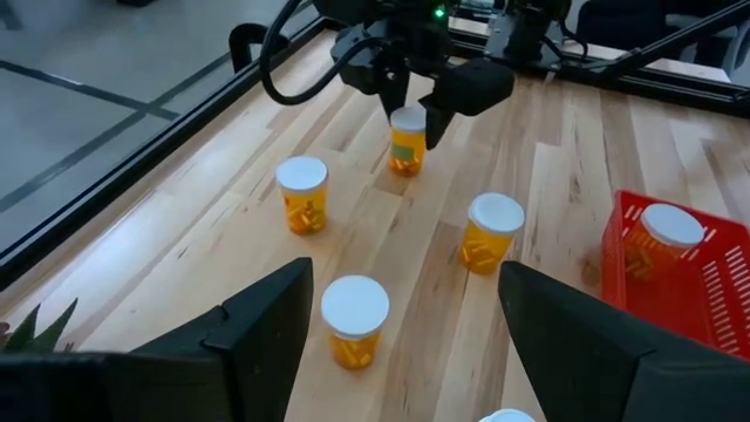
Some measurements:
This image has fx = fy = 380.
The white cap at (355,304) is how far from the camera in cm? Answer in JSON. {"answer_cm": 24.9}
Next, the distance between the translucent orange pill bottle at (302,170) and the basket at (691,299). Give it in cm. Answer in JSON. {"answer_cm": 37.3}
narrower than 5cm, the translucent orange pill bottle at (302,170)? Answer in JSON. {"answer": true}
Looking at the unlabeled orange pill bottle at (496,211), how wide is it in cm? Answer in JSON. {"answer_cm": 3.8}
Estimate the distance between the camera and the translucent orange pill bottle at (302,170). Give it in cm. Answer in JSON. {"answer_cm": 33.6}
